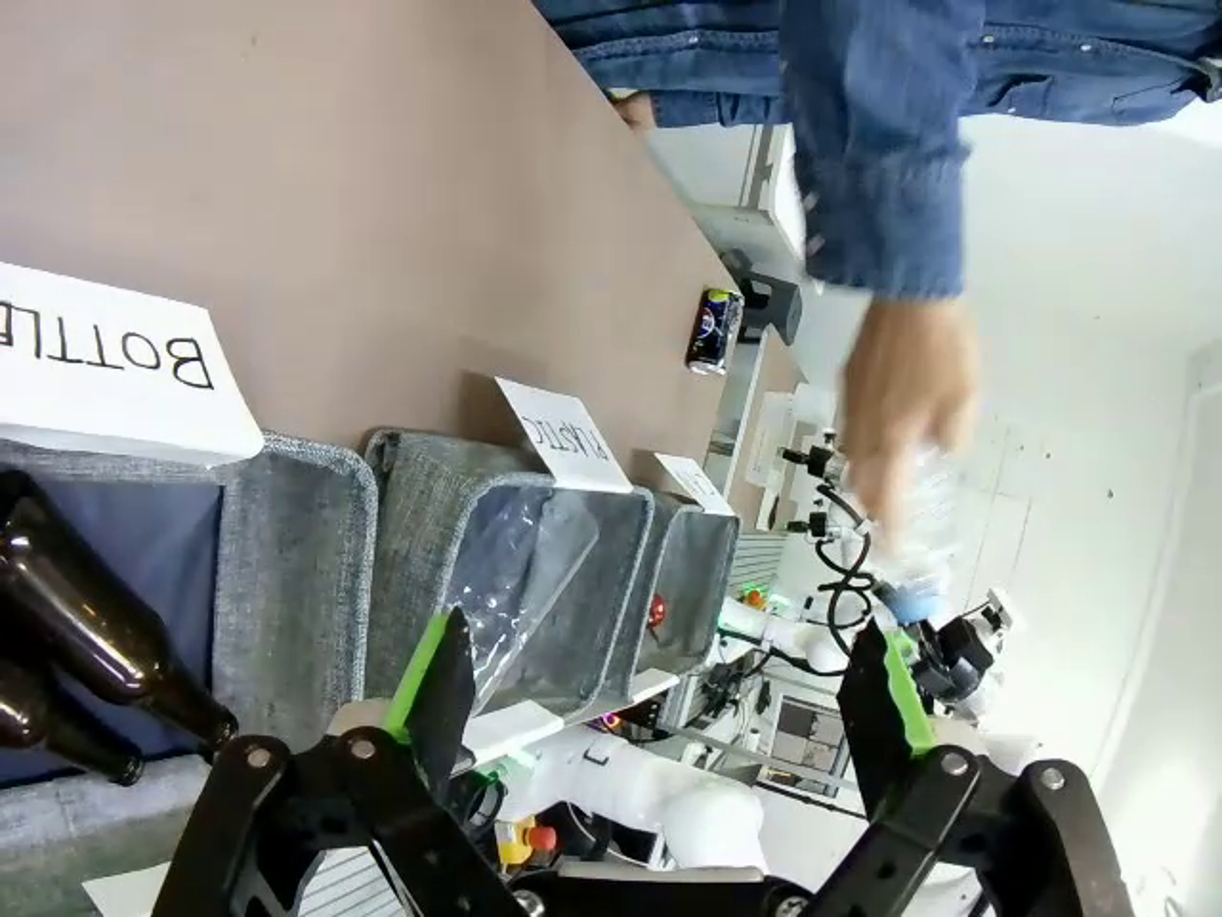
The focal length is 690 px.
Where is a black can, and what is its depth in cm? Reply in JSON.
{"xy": [718, 316], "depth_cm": 90.6}
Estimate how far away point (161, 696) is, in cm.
27.2
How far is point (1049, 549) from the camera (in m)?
3.050
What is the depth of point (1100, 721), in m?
2.812
